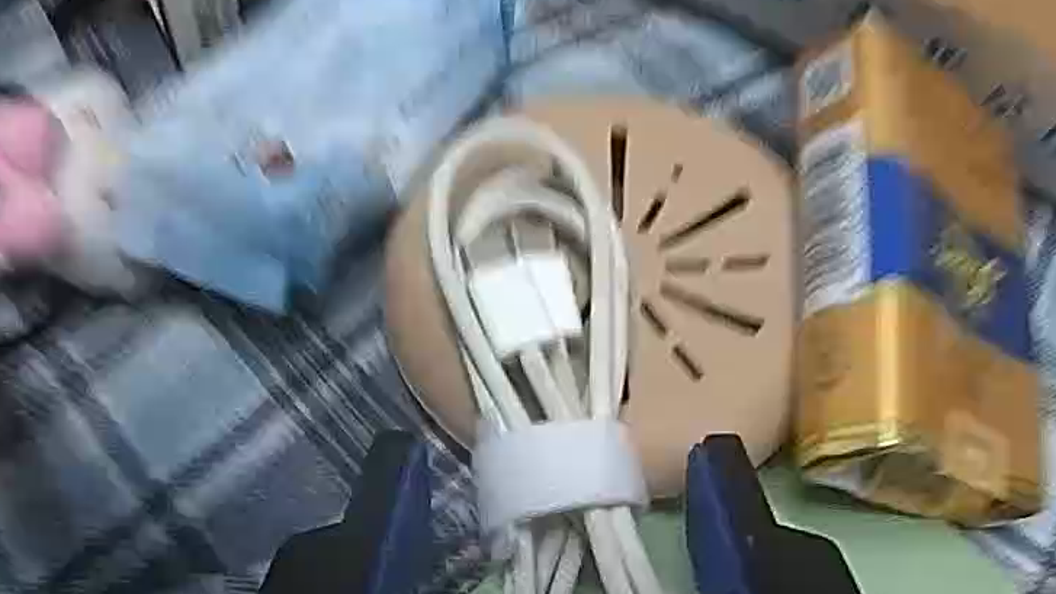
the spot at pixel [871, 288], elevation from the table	0.035 meters
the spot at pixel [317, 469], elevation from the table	0.000 meters
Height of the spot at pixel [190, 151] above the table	0.029 meters
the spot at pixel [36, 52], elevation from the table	0.000 meters
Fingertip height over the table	0.021 meters
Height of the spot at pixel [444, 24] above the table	0.030 meters
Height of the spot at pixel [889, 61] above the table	0.040 meters
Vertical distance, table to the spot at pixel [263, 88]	0.029 meters
